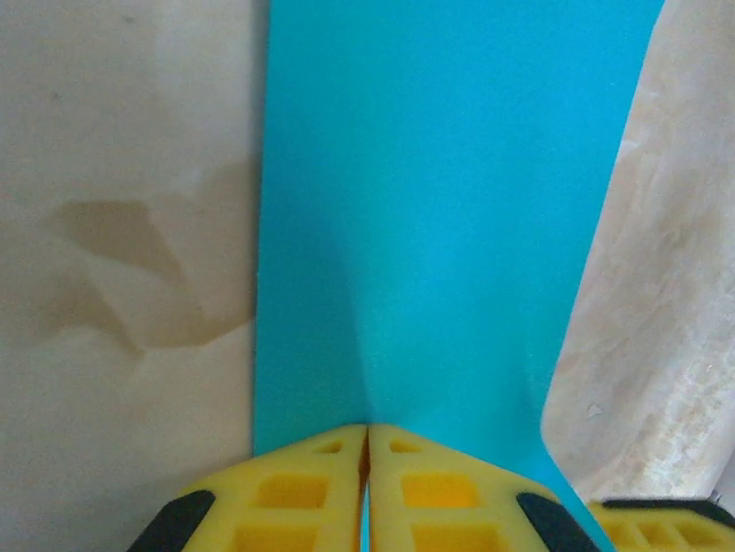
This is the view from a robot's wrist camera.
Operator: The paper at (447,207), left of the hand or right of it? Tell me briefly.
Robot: Right, no doubt.
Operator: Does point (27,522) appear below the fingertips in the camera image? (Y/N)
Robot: Y.
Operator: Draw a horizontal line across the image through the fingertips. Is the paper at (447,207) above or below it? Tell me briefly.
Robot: The paper at (447,207) appears above the fingertips in the image.
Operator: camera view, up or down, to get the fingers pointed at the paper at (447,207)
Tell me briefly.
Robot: Should be up.
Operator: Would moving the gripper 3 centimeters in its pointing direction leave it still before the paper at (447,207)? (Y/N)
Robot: N
